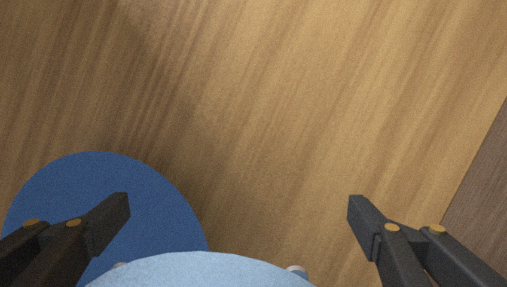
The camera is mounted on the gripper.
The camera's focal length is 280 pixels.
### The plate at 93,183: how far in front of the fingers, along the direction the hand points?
~6.9 centimeters.

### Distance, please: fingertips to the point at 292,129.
~7.9 centimeters.

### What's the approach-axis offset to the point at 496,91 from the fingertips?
~6.0 centimeters.

